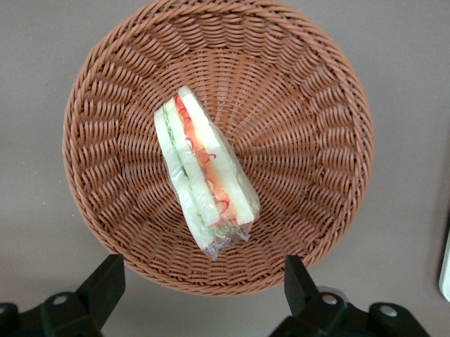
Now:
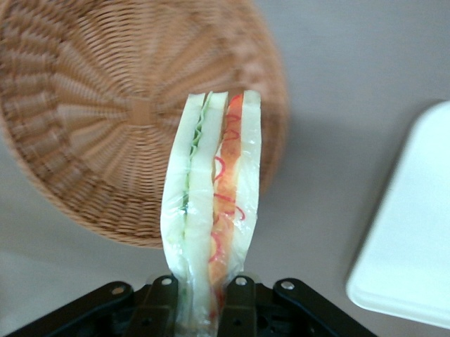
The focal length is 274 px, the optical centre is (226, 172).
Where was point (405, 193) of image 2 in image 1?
out of view
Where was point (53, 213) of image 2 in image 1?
hidden
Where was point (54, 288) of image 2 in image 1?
out of view
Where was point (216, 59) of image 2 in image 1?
[283, 94]
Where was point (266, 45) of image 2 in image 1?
[348, 71]
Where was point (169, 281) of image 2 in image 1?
on the gripper
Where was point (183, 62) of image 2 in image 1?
[252, 102]
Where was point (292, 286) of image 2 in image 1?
on the gripper
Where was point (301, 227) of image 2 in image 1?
[383, 237]
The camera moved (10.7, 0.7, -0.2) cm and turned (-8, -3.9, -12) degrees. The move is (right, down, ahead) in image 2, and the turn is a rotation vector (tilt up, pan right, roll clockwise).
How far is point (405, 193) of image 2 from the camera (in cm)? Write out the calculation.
In image 1: out of view, so can't triangulate
Depth by eye ≈ 29.8 cm
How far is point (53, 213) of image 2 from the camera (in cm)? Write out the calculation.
In image 1: hidden, so can't triangulate
Depth by eye ≈ 38.0 cm
